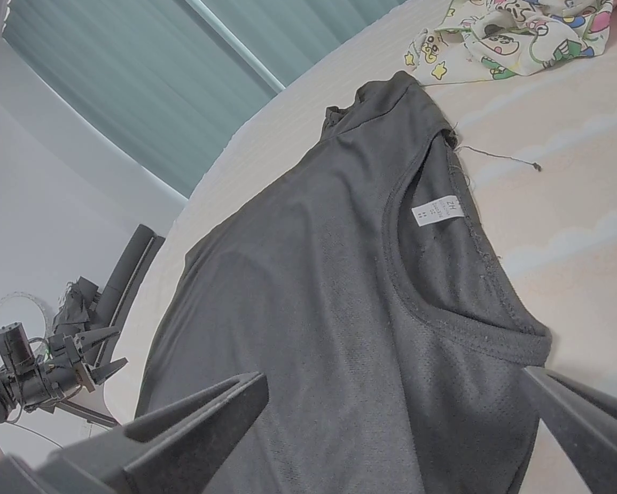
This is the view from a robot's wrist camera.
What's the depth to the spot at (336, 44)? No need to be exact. 1.34 m
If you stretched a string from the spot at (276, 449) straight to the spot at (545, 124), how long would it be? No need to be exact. 0.30 m
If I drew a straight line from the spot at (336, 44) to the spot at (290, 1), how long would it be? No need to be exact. 0.35 m
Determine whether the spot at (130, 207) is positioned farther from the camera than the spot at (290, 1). Yes
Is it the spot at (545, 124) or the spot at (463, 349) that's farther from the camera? The spot at (545, 124)
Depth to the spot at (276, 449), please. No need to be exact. 0.17 m
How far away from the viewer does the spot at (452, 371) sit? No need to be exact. 0.11 m
